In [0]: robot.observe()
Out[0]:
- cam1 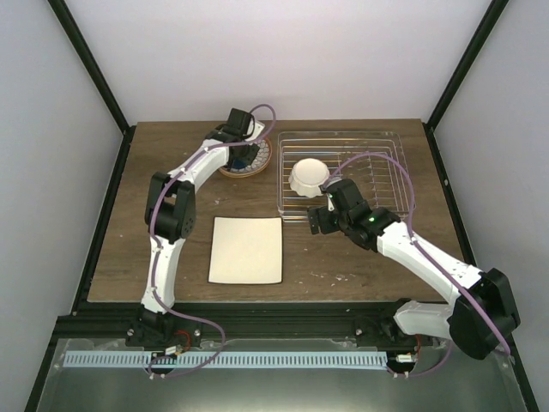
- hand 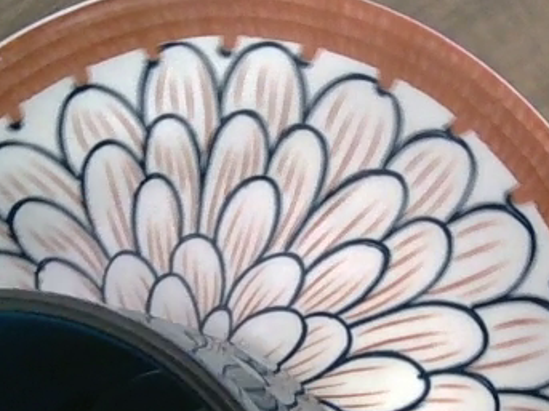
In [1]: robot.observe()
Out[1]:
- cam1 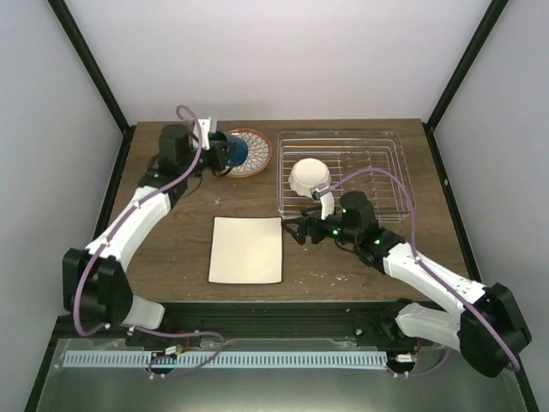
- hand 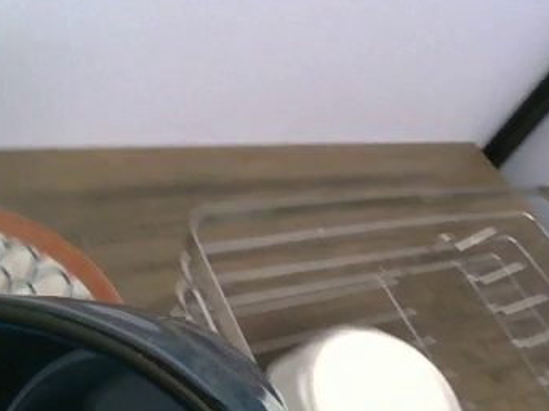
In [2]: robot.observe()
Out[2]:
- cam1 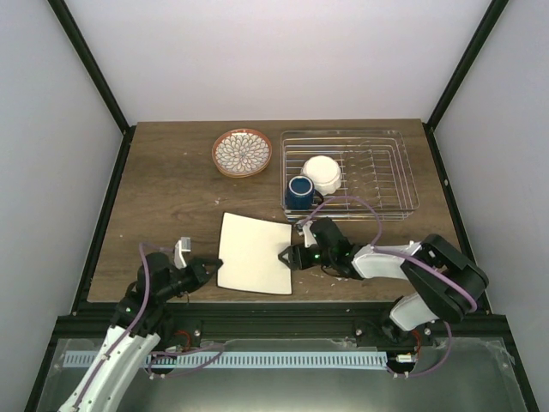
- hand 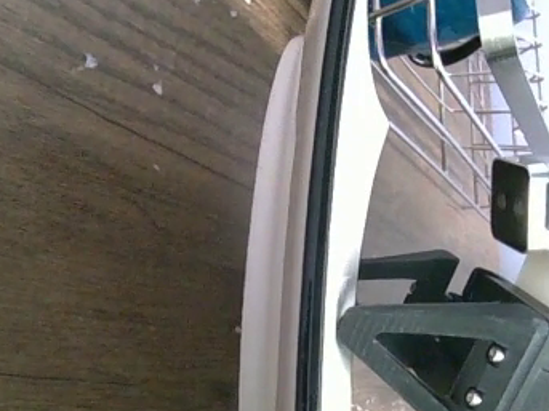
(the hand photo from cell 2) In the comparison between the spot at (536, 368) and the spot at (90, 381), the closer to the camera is the spot at (90, 381).
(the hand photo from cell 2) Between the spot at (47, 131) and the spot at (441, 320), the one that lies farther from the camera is the spot at (441, 320).
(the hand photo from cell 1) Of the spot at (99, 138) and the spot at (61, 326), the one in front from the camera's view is the spot at (61, 326).
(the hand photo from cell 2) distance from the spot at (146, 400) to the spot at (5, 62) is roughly 4.5 inches
